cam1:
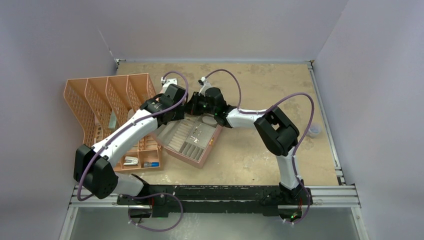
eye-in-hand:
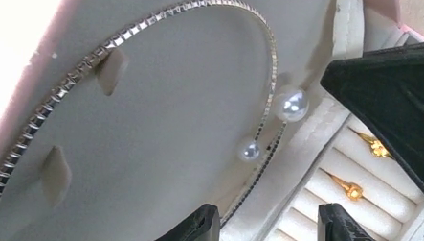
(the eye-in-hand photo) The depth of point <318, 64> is 21 cm.
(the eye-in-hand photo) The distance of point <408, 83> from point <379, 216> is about 10 cm.
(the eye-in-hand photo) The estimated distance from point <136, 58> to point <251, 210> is 14 cm.
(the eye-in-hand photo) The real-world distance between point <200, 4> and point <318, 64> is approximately 11 cm.
